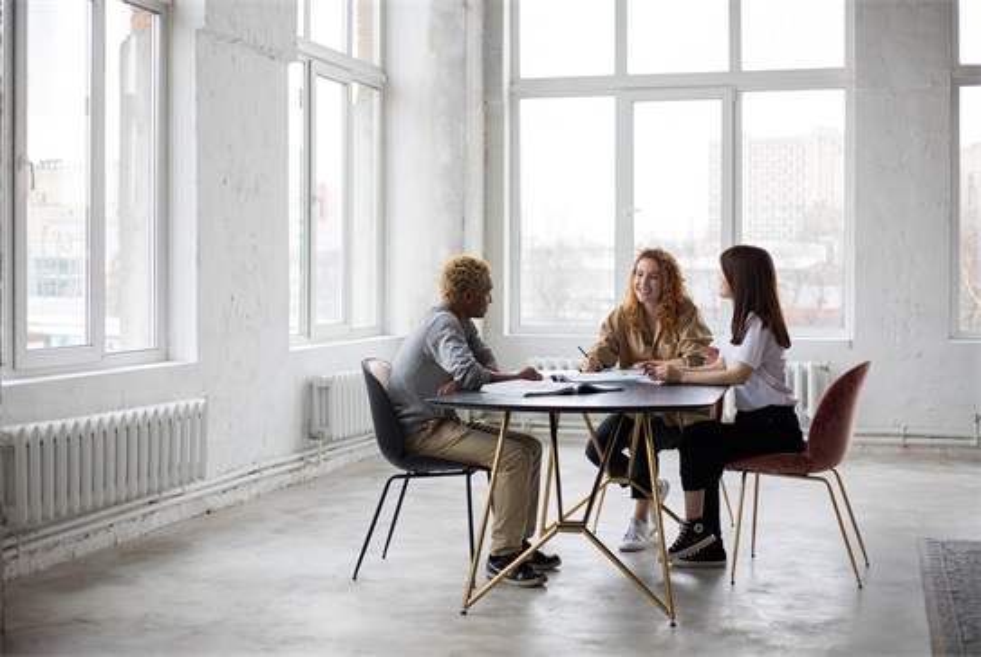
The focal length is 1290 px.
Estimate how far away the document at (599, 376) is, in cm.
517.6
